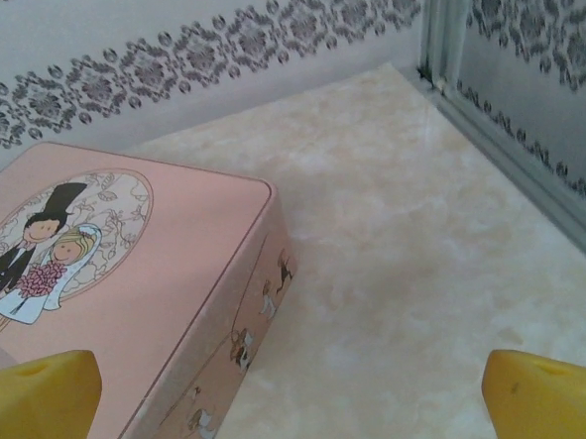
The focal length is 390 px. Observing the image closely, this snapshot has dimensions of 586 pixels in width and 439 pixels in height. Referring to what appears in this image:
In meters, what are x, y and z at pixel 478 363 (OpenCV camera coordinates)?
(0.113, 0.088, 0.236)

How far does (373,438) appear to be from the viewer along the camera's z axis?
0.219m

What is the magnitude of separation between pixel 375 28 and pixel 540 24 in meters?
0.177

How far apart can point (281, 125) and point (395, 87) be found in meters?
0.139

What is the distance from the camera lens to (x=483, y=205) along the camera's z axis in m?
0.315

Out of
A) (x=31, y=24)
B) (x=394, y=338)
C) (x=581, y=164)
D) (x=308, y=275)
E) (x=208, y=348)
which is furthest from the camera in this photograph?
(x=31, y=24)

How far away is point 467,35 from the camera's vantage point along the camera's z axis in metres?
0.446

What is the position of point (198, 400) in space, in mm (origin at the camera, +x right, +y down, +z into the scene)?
(-51, 98, 208)

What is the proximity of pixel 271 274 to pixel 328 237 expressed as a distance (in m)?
0.078

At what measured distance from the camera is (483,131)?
41.2 cm

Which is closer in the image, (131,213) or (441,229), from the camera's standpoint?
(131,213)

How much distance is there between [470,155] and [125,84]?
36.8 cm

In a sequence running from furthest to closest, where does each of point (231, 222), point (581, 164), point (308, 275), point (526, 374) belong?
point (581, 164) → point (308, 275) → point (231, 222) → point (526, 374)

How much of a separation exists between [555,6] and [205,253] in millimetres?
348

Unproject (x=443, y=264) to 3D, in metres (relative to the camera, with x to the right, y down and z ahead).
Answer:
(0.111, 0.033, 0.286)

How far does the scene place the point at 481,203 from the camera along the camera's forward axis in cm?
31.7

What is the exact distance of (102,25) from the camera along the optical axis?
388 mm

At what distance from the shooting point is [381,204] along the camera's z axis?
33.6 centimetres

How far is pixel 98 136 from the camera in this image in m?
0.462

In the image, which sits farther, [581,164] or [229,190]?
[581,164]

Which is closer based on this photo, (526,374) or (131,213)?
(526,374)

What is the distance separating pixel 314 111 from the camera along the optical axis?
446 millimetres

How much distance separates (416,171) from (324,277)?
13.6 centimetres
